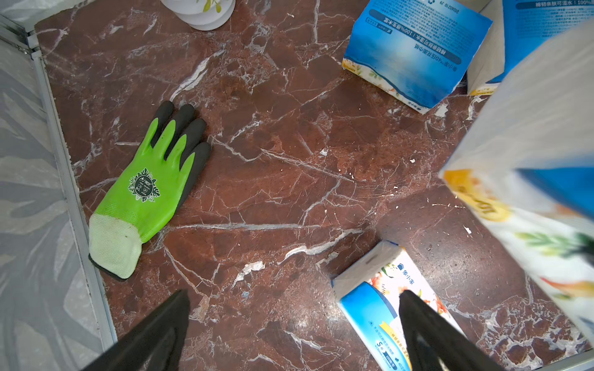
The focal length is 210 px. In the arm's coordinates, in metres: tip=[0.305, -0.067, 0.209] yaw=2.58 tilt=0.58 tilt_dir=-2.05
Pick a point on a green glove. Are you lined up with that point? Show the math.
Green glove: pixel (151, 188)
Going straight down, the gripper lands at: (303, 238)
Offset right in the image ≈ -0.212 m
Offset up in the image ≈ 0.065 m
Image right, in the arm's axes = (cos(yaw), sin(yaw)) = (cos(2.58), sin(2.58)) = (-0.846, 0.533)
Image up, in the arm's axes = (-sin(yaw), cos(yaw)) = (-0.533, -0.846)
Move = offset right * image right + offset up * image up = -0.212 * (-0.846, 0.533) + 0.065 * (-0.533, -0.846) = (0.145, -0.168) m
Target = tip + move = (0.305, -0.067) + (0.145, -0.168) = (0.450, -0.235) m
Distance to move = sqrt(0.145^2 + (-0.168)^2) = 0.222 m
Lined up (within 0.02 m)? 0.222 >= 0.02, so no
